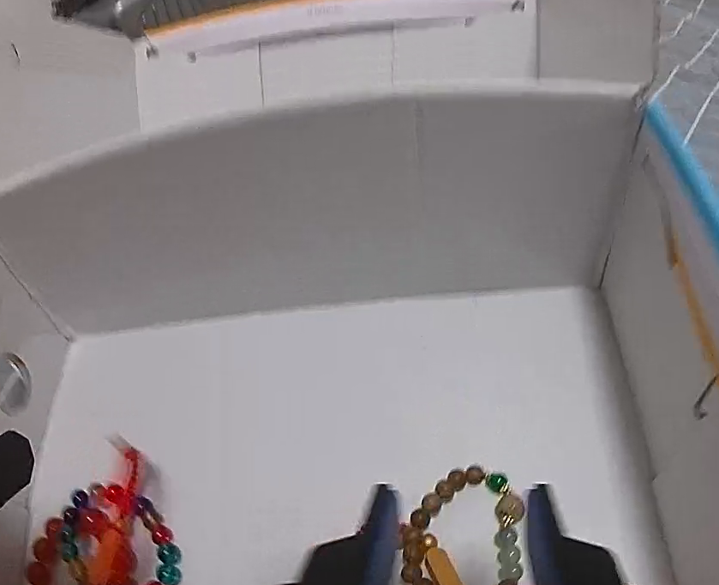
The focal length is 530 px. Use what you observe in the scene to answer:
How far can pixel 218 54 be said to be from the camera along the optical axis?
0.411 meters

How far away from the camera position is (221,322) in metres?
0.294

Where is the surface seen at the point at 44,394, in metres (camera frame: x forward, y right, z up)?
(0.277, -0.194, -0.051)

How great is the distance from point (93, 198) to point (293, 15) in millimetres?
254

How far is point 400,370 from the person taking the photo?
253 mm

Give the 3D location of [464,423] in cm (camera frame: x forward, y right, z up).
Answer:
(22.8, 4.6, -5.8)

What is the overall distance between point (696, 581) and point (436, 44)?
401 mm

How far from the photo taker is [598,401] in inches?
8.73

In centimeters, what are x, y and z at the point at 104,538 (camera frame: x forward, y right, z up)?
(20.7, -12.4, -10.6)

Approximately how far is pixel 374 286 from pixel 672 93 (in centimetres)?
37.4

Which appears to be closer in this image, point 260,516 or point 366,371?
point 260,516

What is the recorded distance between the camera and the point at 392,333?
0.268 metres

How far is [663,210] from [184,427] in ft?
0.787

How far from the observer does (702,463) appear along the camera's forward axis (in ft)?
0.476

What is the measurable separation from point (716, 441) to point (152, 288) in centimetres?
27.3

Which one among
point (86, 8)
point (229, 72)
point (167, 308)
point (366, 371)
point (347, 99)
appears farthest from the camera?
point (86, 8)

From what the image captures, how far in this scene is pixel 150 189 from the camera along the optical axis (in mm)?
229

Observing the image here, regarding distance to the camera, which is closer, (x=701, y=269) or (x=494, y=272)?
(x=701, y=269)

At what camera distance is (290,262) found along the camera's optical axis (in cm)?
26.3

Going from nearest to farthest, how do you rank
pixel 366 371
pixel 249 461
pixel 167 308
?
1. pixel 249 461
2. pixel 366 371
3. pixel 167 308

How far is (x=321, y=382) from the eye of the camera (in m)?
0.257

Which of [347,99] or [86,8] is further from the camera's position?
[86,8]

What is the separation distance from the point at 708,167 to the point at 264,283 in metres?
0.327
